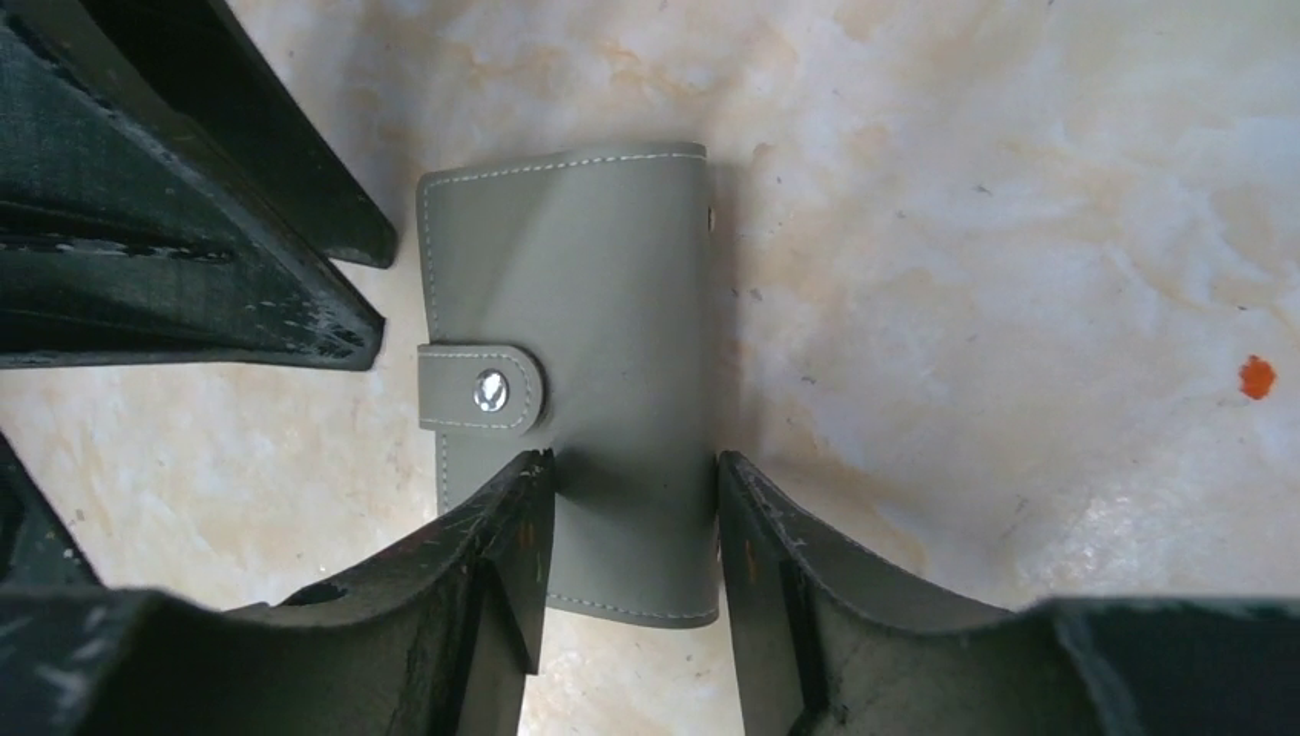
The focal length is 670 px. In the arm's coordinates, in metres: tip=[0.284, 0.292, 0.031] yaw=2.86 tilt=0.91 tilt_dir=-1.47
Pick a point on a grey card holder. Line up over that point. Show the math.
Grey card holder: at (566, 233)
Where the gripper would land: (632, 463)
Offset right in the image ≈ -0.010 m
Offset up in the image ≈ 0.050 m
Image right, in the arm's axes = (cos(yaw), sin(yaw)) = (cos(2.86), sin(2.86)) = (-0.961, 0.278)
Image up, in the arm's axes = (-sin(yaw), cos(yaw)) = (-0.278, -0.961)
Move = offset right * image right + offset up * image up = -0.010 * (-0.961, 0.278) + 0.050 * (-0.278, -0.961) = (-0.004, -0.051) m
New position = tip + move = (0.284, 0.292) + (-0.004, -0.051) = (0.280, 0.241) m
Length of the move = sqrt((-0.004)^2 + (-0.051)^2) = 0.051 m
Lined up to begin with (within 0.02 m)? 0.051 >= 0.02, so no
